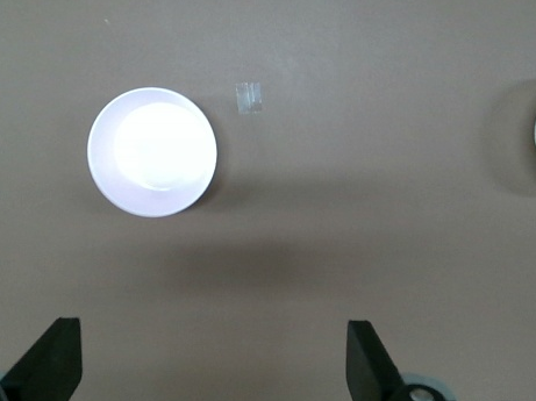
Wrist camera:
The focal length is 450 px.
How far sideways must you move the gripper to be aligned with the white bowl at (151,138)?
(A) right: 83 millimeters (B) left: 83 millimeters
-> (B) left: 83 millimeters
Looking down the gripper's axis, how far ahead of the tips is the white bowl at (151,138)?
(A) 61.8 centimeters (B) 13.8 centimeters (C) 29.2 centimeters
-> (C) 29.2 centimeters
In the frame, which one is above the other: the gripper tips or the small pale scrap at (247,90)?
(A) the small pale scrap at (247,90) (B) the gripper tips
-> (A) the small pale scrap at (247,90)
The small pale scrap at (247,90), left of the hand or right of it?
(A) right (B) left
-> (A) right
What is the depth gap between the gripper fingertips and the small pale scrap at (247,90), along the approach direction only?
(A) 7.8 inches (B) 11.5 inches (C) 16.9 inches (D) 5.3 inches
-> (B) 11.5 inches
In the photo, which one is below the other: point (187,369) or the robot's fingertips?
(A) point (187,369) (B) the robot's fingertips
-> (A) point (187,369)
